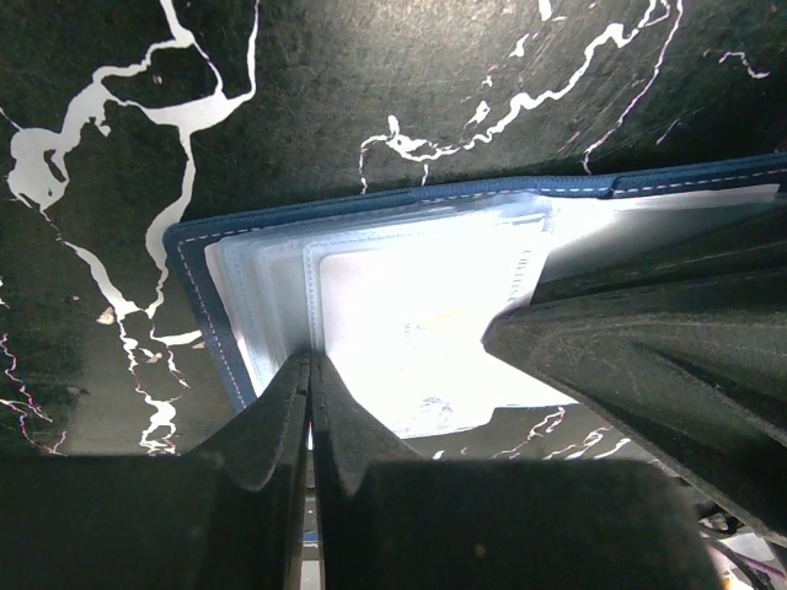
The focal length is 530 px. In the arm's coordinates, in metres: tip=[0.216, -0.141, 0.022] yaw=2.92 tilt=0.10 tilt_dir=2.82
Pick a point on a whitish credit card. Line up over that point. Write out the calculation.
Whitish credit card: at (419, 307)
Going straight down, the gripper lands at: (303, 326)
Error right in the image ≈ 0.030 m
Error up in the image ≈ 0.018 m
Image right, in the arm's axes = (cos(yaw), sin(yaw)) = (cos(2.92), sin(2.92)) = (-0.976, 0.220)
Image up, in the arm's axes = (-sin(yaw), cos(yaw)) = (-0.220, -0.976)
Move = error right * image right + error up * image up = 0.030 * (-0.976, 0.220) + 0.018 * (-0.220, -0.976) = (-0.033, -0.011) m
Target = tip + move = (0.216, -0.141) + (-0.033, -0.011) = (0.183, -0.152) m
Length of the move = sqrt((-0.033)^2 + (-0.011)^2) = 0.035 m
Lined up already (within 0.02 m)? 0.035 >= 0.02, so no
